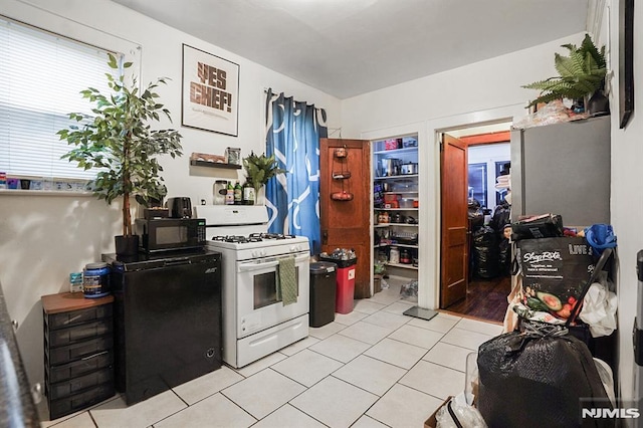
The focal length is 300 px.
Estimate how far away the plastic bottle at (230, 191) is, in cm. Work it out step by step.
Opposite edges: (229, 181), (229, 204)
Physical size ≈ 24.2 cm
Size in the image = 204 − 181 = 23 px
Distance from the camera = focal length × physical size / size in the image = 300 × 24.2 / 23 = 315.7 cm
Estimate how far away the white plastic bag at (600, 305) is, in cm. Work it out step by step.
Opposite edges: (602, 274), (602, 337)
Physical size ≈ 25.9 cm
Size in the image = 337 − 274 = 63 px
Distance from the camera = focal length × physical size / size in the image = 300 × 25.9 / 63 = 123.3 cm
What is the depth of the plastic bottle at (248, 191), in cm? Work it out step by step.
Opposite edges: (247, 181), (247, 204)
Physical size ≈ 24.7 cm
Size in the image = 204 − 181 = 23 px
Distance from the camera = focal length × physical size / size in the image = 300 × 24.7 / 23 = 322.2 cm
